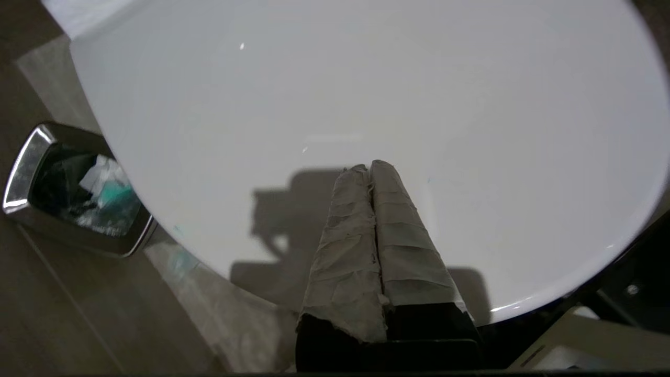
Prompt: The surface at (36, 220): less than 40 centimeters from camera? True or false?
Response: false

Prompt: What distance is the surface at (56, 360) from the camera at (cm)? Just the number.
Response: 54.9

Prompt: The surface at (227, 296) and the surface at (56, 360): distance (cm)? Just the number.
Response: 34.2

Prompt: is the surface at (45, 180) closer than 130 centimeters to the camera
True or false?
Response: true

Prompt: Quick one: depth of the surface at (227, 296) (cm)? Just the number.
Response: 83.3

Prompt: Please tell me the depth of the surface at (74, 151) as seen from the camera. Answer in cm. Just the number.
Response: 57.6

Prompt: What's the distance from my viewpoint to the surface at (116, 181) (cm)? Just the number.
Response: 59.9

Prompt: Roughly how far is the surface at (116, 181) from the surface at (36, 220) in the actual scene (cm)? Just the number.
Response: 13.6

